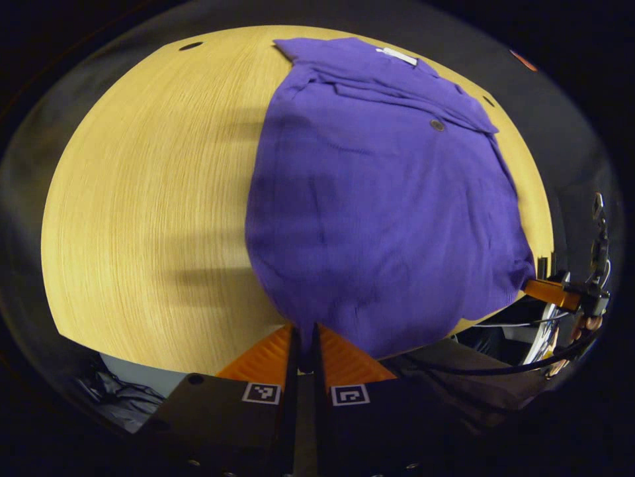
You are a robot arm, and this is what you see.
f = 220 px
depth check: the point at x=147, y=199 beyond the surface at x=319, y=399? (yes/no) yes
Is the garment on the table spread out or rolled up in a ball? It is spread out mostly flat, with its top part folded over.
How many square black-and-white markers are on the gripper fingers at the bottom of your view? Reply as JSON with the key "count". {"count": 2}
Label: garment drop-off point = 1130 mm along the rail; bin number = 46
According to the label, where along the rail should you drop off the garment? At 1130 mm
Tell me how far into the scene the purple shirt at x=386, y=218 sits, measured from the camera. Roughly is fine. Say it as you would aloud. nineteen centimetres
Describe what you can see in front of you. A purple garment lies on a light wood-grain table, and the gripper at the bottom of the view is holding its near edge. Another gripper with an orange part is at the garment's edge on the right. The area around the table is dark, with some cables in view.
